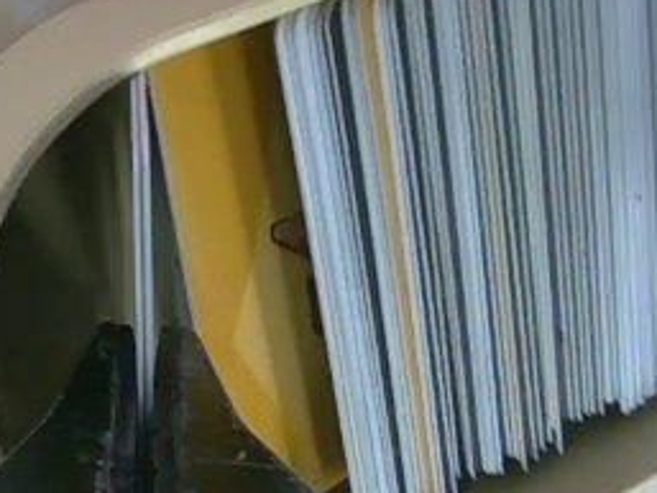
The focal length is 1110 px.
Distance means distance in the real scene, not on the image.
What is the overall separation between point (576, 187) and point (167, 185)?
0.062m

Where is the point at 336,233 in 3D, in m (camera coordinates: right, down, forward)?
(0.000, -0.002, 0.155)

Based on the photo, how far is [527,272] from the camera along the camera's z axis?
17.3cm

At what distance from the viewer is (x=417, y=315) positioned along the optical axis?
16.6 centimetres

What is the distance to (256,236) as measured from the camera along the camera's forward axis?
15.7 centimetres

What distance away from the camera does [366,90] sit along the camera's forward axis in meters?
0.150

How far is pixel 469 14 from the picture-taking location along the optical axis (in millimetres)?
154

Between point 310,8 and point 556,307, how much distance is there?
0.064m

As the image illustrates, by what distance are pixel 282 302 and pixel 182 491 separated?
0.074 m

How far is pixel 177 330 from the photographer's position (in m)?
0.144

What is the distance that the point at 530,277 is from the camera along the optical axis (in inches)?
6.81

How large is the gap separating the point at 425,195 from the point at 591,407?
0.051 meters

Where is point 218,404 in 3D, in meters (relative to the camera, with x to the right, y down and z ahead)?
(-0.012, 0.016, 0.113)

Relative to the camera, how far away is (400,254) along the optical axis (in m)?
0.161

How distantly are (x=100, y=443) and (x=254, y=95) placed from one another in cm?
6.5

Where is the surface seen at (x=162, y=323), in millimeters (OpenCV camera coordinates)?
(-24, 11, 158)

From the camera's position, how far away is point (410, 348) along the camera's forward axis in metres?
0.167
